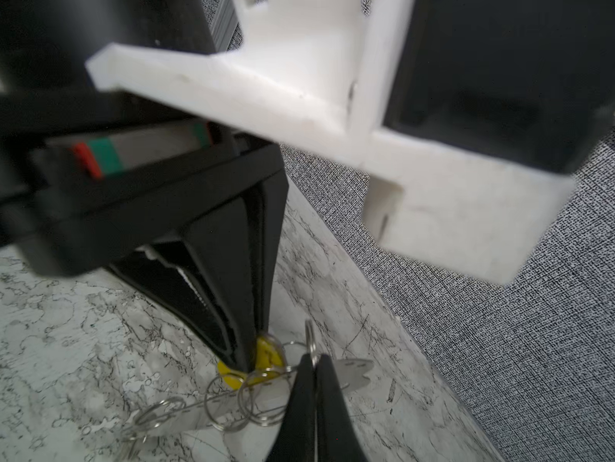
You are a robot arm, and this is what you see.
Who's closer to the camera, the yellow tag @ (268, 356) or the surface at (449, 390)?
The yellow tag @ (268, 356)

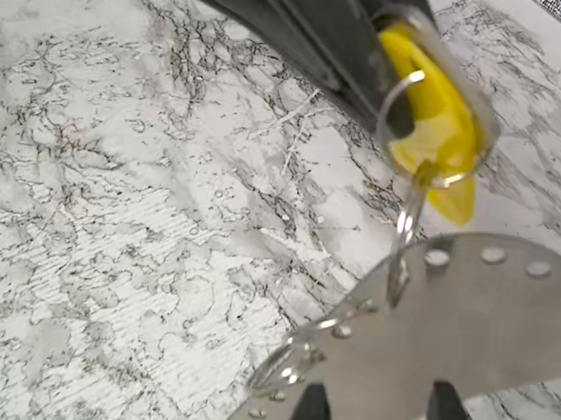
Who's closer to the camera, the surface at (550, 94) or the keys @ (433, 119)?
The keys @ (433, 119)

